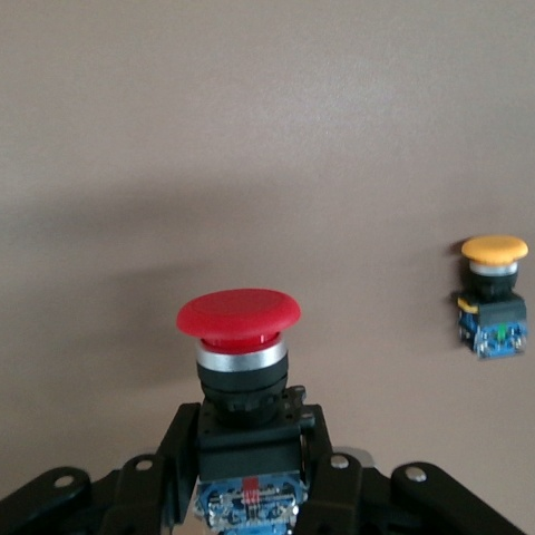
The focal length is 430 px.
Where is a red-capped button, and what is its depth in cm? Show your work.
Pixel: (240, 320)
Edge pixels: (177, 321), (295, 321)
Span in pixels = 295 - 177 = 118 px
Physical span ≈ 3.6 cm
Distance = focal length × physical span / span in pixels = 430 × 3.6 / 118 = 13.1 cm
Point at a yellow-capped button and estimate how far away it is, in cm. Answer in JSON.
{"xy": [497, 250], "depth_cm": 26.7}
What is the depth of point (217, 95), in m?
0.26
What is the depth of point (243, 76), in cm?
25.7
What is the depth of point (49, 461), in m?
0.31
